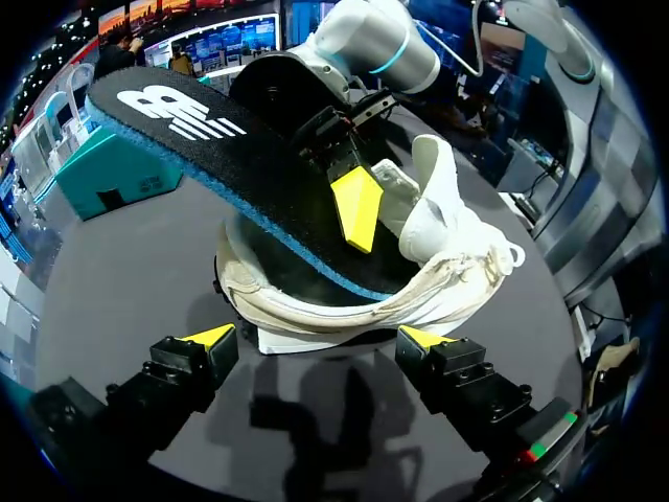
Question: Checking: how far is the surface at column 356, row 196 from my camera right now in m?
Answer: 0.108 m

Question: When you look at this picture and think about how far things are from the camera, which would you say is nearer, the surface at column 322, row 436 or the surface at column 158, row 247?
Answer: the surface at column 322, row 436

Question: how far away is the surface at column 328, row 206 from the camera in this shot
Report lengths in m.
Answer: 0.114 m

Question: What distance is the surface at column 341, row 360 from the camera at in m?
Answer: 0.174 m

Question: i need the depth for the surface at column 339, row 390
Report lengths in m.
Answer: 0.158 m

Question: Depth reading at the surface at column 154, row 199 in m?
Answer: 0.293 m

